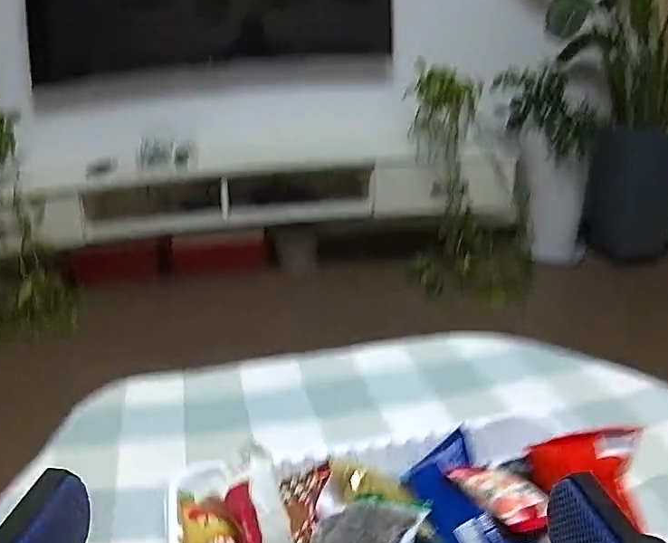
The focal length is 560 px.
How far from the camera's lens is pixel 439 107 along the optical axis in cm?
183.2

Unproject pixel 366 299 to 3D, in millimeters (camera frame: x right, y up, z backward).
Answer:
(104, -88, -1800)

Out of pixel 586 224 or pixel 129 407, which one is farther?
pixel 586 224

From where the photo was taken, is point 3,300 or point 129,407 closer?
point 129,407

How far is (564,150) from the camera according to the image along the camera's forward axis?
1917 millimetres

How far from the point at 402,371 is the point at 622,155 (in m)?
1.81

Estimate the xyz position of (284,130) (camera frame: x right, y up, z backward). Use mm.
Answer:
(-185, 539, -2080)

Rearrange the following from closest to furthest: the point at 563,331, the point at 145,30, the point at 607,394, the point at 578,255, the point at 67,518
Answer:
1. the point at 67,518
2. the point at 607,394
3. the point at 563,331
4. the point at 145,30
5. the point at 578,255

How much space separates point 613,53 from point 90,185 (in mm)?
2035

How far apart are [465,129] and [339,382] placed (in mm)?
1629

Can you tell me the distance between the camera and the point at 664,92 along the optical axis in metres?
1.86

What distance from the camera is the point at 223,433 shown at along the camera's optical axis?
1.442 feet

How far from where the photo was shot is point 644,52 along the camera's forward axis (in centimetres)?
183.4

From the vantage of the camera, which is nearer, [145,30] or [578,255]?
[145,30]

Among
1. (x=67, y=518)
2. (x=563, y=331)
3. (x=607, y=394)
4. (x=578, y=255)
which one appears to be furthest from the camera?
(x=578, y=255)

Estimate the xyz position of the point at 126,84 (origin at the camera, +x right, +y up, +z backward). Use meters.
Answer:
(-0.760, 0.705, -1.889)

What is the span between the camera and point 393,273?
6.525 feet

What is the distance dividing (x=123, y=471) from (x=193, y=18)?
1.83 m

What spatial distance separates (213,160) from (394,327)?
84.8 cm

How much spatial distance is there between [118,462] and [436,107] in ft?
5.54

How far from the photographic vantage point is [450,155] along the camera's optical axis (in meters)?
1.86

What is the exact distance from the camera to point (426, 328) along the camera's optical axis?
5.334 ft

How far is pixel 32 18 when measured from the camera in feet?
5.48
